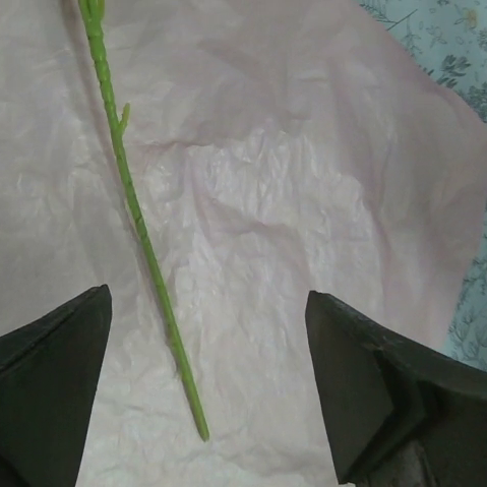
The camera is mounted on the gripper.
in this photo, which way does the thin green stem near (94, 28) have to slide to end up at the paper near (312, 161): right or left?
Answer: right
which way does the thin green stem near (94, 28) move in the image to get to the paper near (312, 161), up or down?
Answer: down
